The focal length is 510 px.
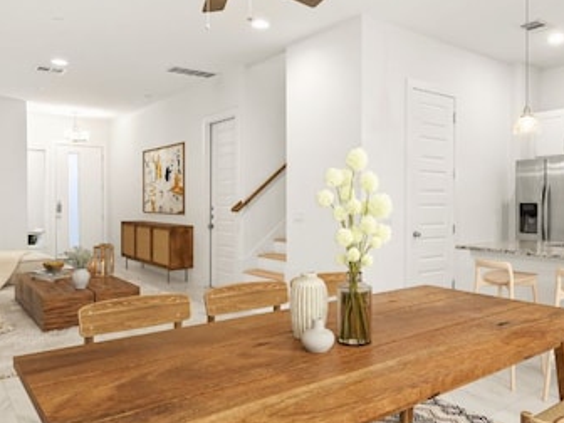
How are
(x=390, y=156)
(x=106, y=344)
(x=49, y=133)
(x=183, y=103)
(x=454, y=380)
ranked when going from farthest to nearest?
(x=49, y=133) → (x=183, y=103) → (x=390, y=156) → (x=106, y=344) → (x=454, y=380)

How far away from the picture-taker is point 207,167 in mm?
7524

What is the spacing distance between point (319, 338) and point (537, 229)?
4730 millimetres

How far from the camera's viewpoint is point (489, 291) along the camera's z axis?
435 centimetres

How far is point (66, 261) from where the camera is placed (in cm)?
627

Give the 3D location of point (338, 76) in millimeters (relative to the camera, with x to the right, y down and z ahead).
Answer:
(545, -1267, 4768)

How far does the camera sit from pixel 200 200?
7668mm

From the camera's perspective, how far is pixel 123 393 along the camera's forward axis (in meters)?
1.34

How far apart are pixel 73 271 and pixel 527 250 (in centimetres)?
469

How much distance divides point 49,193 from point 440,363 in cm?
1018

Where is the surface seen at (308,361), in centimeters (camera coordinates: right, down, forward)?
(8, 45, 154)

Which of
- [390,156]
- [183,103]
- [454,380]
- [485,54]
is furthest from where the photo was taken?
[183,103]

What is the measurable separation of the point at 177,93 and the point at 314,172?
395 centimetres

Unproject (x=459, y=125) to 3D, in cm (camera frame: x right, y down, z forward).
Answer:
(191, -93, 531)

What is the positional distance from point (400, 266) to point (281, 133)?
117 inches

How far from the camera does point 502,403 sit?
9.96 feet

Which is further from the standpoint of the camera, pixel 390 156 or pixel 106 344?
pixel 390 156

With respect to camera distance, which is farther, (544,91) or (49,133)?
(49,133)

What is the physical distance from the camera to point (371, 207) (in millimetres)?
1636

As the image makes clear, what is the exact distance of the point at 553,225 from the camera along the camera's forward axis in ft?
17.5

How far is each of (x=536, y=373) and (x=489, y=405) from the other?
30.3 inches

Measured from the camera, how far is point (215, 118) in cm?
719

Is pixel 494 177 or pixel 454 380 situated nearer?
pixel 454 380
